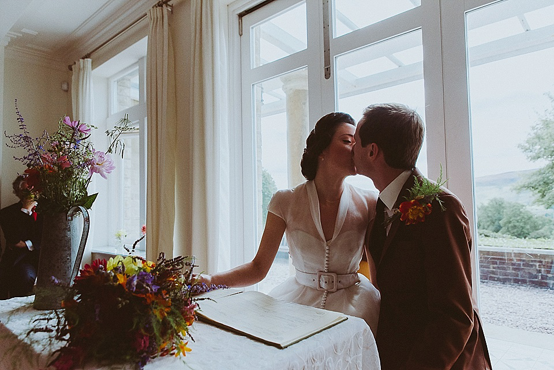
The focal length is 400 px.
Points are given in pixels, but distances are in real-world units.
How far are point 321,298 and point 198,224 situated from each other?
1411 millimetres

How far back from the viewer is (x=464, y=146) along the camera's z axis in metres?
1.85

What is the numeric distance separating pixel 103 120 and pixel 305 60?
3.22 meters

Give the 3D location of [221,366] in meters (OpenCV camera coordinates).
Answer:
(-0.10, 0.34, 0.76)

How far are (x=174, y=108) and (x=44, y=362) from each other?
265cm

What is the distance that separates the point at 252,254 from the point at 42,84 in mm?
3863

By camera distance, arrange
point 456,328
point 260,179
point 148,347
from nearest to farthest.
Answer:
point 148,347 → point 456,328 → point 260,179

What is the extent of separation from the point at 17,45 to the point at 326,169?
15.3 ft

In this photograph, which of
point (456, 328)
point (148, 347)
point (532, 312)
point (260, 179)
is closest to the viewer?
point (148, 347)

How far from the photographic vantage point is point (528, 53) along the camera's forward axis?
1.75 m

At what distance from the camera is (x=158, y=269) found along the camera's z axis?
0.83 m

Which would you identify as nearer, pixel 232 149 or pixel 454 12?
pixel 454 12

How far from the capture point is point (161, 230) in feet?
10.1

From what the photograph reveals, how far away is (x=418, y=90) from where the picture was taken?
6.76 ft

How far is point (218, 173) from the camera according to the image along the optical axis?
2.77 m

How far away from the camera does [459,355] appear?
4.10 feet

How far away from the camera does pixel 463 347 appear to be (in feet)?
4.03

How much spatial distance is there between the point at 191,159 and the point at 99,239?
8.32 feet

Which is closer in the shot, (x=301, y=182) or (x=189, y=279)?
(x=189, y=279)

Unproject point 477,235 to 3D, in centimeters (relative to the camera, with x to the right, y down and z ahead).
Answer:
(93, 23, 186)

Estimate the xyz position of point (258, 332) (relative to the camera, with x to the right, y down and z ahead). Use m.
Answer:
(-0.04, 0.33, 0.90)

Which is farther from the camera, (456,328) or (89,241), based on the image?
(89,241)

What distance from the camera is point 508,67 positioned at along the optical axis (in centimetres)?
180
